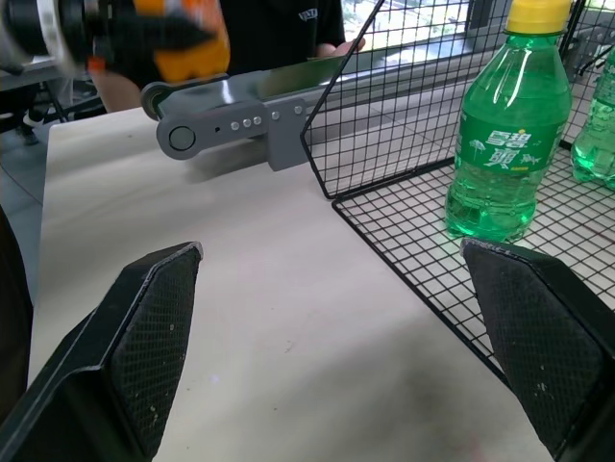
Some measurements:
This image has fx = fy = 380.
the point at column 36, row 355 to the point at column 133, row 226 straight line (cm): 13.1
d(the point at column 197, row 56, the point at column 159, row 135) (cm): 8.8
the point at column 197, row 56 distance to camera (cm): 25.5
the point at column 133, row 226 z-depth (cm): 33.0
depth order the point at column 159, row 135 vs the point at column 374, row 435 - farther: point at column 159, row 135
range to the point at column 36, row 355 (cm): 22.7
dist the point at column 157, row 403 to the point at column 367, row 384 (cm): 15.4
